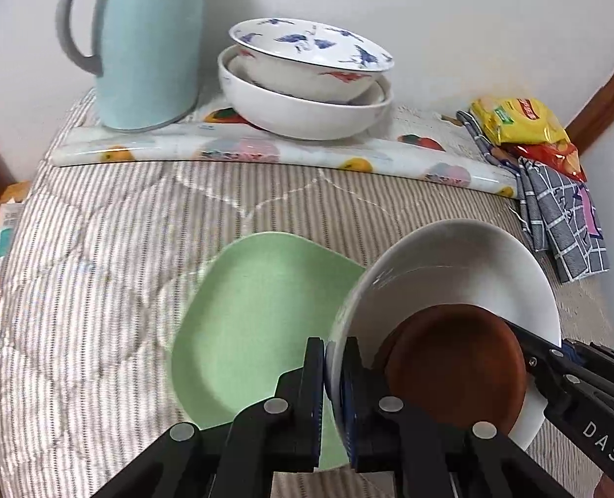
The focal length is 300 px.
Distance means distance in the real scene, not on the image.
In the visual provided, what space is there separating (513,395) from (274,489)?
162 mm

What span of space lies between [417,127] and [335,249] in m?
0.273

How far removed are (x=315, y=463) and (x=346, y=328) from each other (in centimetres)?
4.7

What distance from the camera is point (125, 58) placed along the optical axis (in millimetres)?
204

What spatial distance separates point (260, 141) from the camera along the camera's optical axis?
0.931 feet

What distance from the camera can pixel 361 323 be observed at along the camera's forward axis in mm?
127

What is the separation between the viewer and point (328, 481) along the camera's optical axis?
0.547 ft

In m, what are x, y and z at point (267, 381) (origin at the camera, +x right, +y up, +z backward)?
(-0.027, -0.087, -0.186)

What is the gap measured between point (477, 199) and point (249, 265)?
0.322 meters

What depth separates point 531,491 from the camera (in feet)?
0.120

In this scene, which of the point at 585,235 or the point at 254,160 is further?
the point at 585,235

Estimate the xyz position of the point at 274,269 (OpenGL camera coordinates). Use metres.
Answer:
(-0.023, -0.015, -0.212)

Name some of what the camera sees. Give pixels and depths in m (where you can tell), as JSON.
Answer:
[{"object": "blue-patterned bowl", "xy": [311, 56]}, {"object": "blue jug", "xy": [148, 41], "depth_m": 0.201}, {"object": "larger white bowl", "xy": [306, 115], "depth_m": 0.248}, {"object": "fruit-printed cloth", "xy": [286, 154], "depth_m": 0.286}, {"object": "pale green plate", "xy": [257, 321], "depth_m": 0.201}]

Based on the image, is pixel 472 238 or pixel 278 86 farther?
pixel 278 86

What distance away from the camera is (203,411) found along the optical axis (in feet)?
0.521

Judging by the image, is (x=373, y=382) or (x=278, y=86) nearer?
(x=373, y=382)

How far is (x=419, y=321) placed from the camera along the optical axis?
0.115 m

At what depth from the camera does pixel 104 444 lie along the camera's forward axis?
142mm
